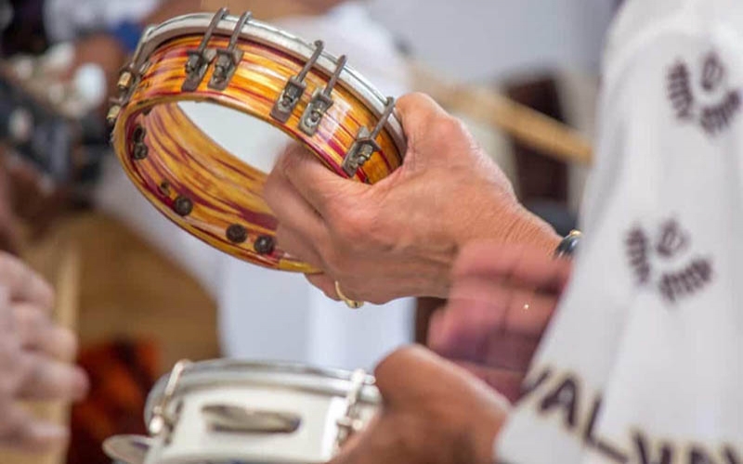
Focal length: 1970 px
Find the distance between the drumhead of white drum at pixel x=264, y=380 and the drum hoop at pixel x=281, y=45. No need to be exact. Tell me briefly. roughly 269 mm
How far away does the drumhead of white drum at pixel x=264, y=380 sit from the point where this was shot? No need to be exact. Tell me briefly. About 1194 mm.
Determine the distance from point x=690, y=259 to the drum shell at pixel x=210, y=161. No need to be exact. Tell me briefly. Close to 451 mm.
i need the depth for the drum shell at pixel x=210, y=161
No need to be exact. Answer in a sentence. It's about 1122 mm away.
